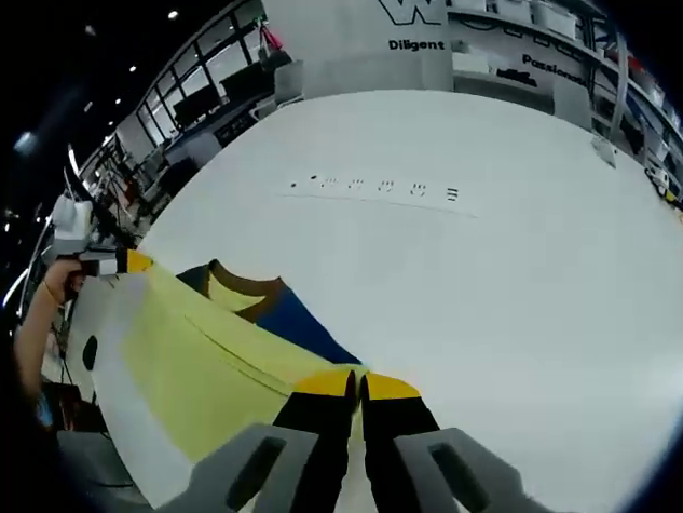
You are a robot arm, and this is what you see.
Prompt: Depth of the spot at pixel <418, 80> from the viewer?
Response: Roughly 659 mm from the viewpoint.

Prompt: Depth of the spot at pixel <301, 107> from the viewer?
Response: Roughly 699 mm from the viewpoint.

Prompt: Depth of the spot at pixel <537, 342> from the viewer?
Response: Roughly 124 mm from the viewpoint.

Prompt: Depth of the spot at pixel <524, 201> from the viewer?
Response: Roughly 211 mm from the viewpoint.

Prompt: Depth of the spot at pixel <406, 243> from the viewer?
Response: Roughly 217 mm from the viewpoint.

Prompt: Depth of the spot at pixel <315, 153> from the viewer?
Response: Roughly 389 mm from the viewpoint.

